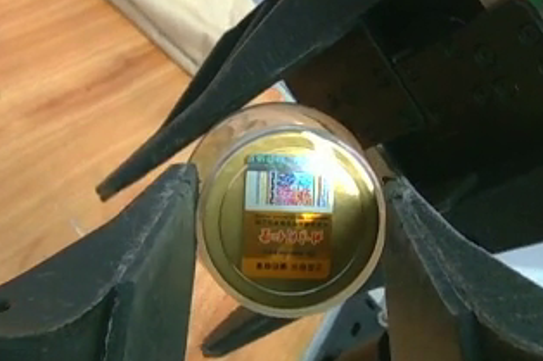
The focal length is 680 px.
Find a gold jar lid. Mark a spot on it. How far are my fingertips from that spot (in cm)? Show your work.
Where the fingertips would meet: pixel (292, 192), depth ≈ 14.9 cm
Gold jar lid: pixel (291, 206), depth ≈ 13.7 cm
Ahead = object depth - fingertip depth = 13.7 - 14.9 = -1.2 cm
Right of the fingertips ≈ 0.0 cm
Down from the fingertips ≈ 0.1 cm
Straight-line distance = √(ahead² + right² + down²) = √((-1.2)² + 0.0² + 0.1²) = 1.2 cm
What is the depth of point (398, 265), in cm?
12.4
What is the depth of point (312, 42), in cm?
17.8
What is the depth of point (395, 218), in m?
0.129
